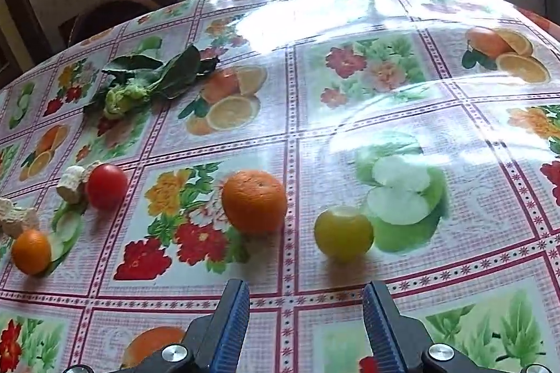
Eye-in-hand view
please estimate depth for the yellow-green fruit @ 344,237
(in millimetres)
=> 148 mm.
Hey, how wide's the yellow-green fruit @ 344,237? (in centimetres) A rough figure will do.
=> About 3 cm, judging by the image.
